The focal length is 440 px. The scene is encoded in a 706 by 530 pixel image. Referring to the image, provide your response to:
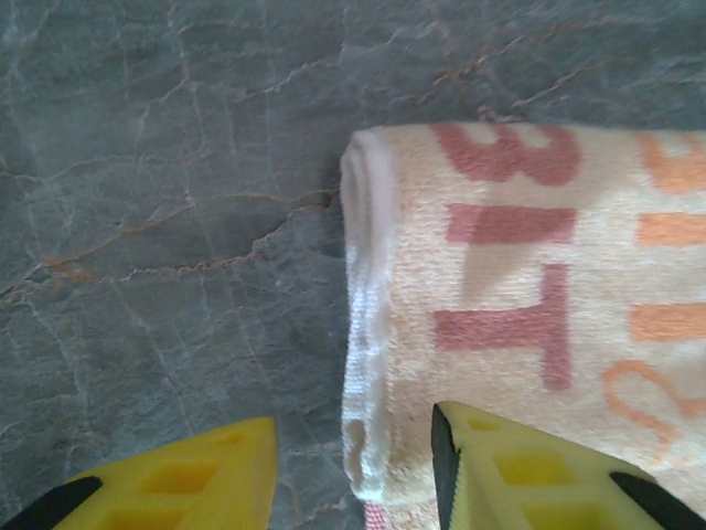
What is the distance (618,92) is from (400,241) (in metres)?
0.10

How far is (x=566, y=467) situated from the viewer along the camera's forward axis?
2.60 inches

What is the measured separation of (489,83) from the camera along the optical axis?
0.13 metres

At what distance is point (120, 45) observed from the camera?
10.7 cm

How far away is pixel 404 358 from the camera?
10.4cm

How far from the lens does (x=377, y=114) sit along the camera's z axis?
0.12 metres

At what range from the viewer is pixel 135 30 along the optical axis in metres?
0.11

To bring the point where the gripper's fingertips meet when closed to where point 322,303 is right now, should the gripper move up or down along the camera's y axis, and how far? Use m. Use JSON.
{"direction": "up", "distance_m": 0.024}

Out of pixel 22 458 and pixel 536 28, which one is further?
pixel 536 28

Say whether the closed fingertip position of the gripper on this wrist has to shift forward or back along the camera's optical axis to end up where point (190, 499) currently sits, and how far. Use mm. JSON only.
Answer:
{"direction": "back", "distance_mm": 33}

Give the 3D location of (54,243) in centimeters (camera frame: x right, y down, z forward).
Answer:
(-7.2, -0.6, 10.5)

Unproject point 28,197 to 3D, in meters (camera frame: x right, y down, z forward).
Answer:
(-0.077, -0.017, 0.103)

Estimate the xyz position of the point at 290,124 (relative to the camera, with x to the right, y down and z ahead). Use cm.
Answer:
(-1.5, -3.8, 11.7)

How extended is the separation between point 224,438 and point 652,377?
11.8cm

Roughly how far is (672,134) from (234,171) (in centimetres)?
12.7

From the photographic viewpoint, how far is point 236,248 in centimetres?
11.5

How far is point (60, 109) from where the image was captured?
0.10m

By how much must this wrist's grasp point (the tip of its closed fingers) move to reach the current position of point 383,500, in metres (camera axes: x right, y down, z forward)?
(0.007, 0.022, 0.010)

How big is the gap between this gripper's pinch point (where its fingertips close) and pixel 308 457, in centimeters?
3.6

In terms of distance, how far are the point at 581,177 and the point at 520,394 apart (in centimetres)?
6.0

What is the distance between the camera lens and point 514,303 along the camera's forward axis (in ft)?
0.37

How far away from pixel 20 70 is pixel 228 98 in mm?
48

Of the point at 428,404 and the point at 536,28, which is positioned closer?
the point at 428,404

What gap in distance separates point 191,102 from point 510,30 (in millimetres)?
97
